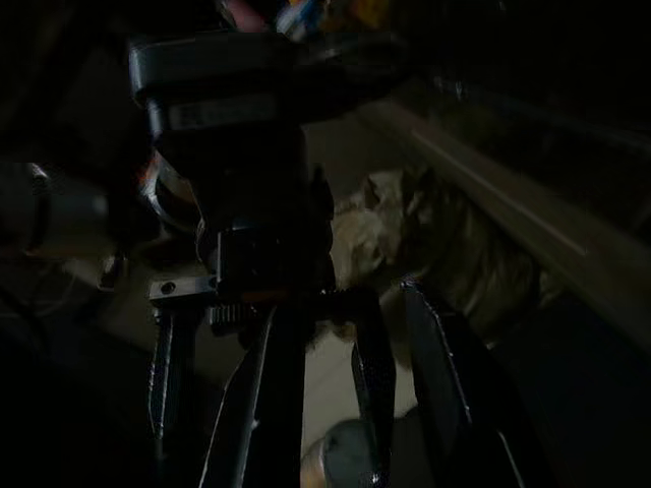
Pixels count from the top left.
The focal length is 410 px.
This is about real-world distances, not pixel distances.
Question: What's the distance between the spot at pixel x=426, y=334 and the spot at pixel x=177, y=291?
Answer: 0.116 m

Question: What's the distance between the spot at pixel x=439, y=370 and the spot at pixel x=45, y=181?
Answer: 0.283 m

Question: What's the distance between the spot at pixel x=65, y=242 and the spot at pixel x=79, y=210?
Answer: 0.024 m

Question: So how far away from us is the spot at pixel x=65, y=242 in this picture?
Answer: 0.268 m

Question: Which is the more distant of the spot at pixel x=177, y=291 and the spot at pixel x=439, y=370?
Answer: the spot at pixel x=177, y=291

